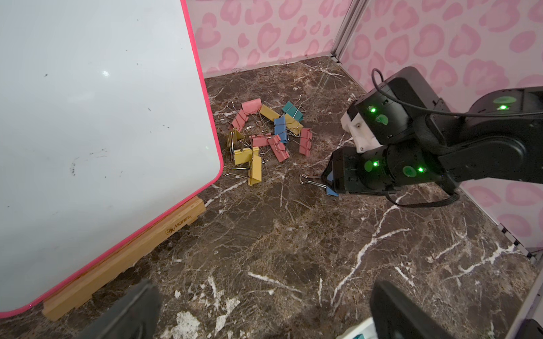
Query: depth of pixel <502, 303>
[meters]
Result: I'd say 0.421 meters.
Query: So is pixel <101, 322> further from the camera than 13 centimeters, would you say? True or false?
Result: false
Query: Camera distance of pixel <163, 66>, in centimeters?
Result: It's 23.4 centimeters away.
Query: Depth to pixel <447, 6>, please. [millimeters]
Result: Somewhere near 523 millimeters.
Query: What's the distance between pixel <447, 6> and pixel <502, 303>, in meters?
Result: The distance is about 0.585 meters.
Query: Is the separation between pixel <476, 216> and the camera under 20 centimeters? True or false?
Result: false
